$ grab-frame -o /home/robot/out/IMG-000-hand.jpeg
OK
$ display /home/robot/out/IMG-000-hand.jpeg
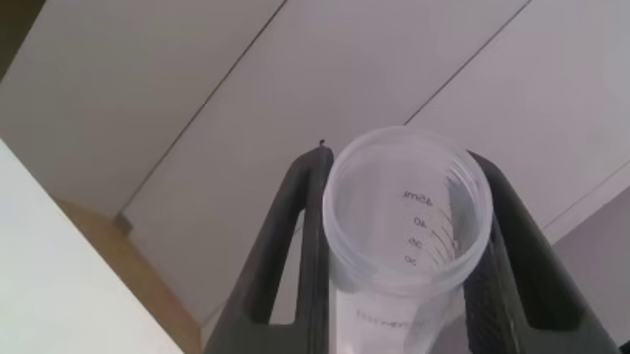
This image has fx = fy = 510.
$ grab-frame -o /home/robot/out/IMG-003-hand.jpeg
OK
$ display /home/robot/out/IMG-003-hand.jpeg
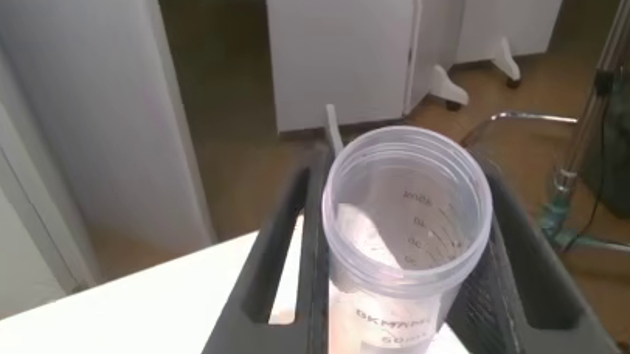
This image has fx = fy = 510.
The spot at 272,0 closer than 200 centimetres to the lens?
yes
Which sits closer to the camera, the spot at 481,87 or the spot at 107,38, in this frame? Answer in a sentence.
The spot at 107,38 is nearer the lens.
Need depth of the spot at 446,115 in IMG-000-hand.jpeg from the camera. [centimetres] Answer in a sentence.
I'd estimate 102.1 centimetres.
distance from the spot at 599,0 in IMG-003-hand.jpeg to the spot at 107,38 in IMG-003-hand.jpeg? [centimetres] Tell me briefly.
Just about 232.1 centimetres.
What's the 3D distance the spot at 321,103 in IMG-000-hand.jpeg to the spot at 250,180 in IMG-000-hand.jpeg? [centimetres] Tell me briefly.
Roughly 27.4 centimetres.
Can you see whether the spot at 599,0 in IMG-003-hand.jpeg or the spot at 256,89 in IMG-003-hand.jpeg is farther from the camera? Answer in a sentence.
It would be the spot at 599,0 in IMG-003-hand.jpeg.
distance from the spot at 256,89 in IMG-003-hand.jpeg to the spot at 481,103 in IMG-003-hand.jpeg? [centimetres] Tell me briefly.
77.9 centimetres
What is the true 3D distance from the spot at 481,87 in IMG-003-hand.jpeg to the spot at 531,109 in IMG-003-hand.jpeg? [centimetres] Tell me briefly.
Around 19.2 centimetres.
